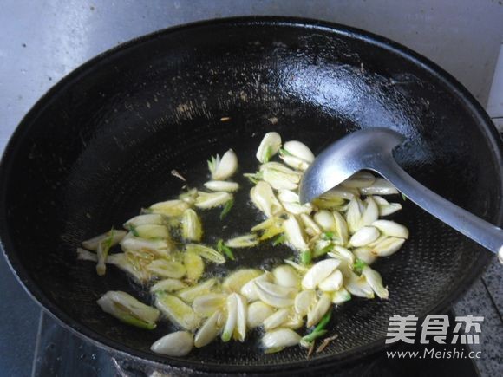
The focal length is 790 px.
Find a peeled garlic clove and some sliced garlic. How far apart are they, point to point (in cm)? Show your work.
Peeled garlic clove: at (128, 309), depth ~ 44.6 cm
Sliced garlic: at (177, 311), depth ~ 45.1 cm
Offset in the image plane ~ 2.7 cm
Depth offset = 45.1 - 44.6 = 0.5 cm
Distance = sqrt(offset in the image plane**2 + depth offset**2) = sqrt(2.7**2 + 0.5**2) = 2.7 cm
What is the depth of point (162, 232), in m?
0.49
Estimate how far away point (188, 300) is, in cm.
45.9
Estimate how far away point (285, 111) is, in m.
0.56
